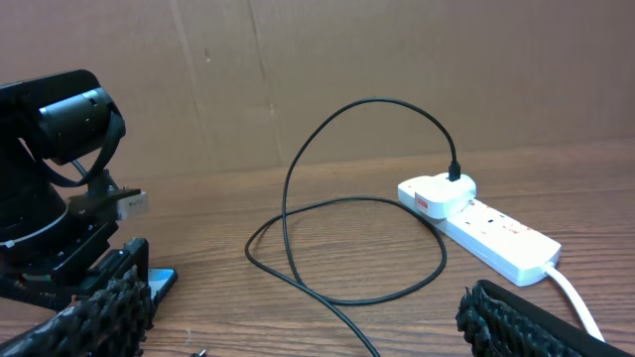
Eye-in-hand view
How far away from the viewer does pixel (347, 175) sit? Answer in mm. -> Somewhere near 574 mm.
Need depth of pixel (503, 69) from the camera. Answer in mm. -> I'd say 532 mm.
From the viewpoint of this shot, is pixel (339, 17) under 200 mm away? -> No.
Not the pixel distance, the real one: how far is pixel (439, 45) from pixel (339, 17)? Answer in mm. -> About 170 mm apart.
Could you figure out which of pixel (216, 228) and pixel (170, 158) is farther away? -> Pixel (170, 158) is more distant.
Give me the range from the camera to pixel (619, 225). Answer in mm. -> Approximately 358 mm.
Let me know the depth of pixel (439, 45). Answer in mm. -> 529 mm.
